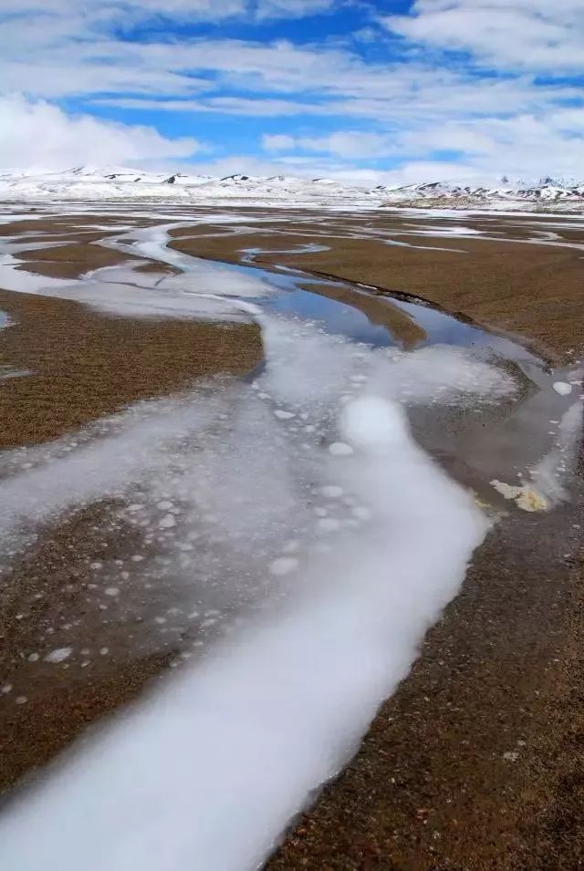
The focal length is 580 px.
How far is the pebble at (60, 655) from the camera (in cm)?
399.6
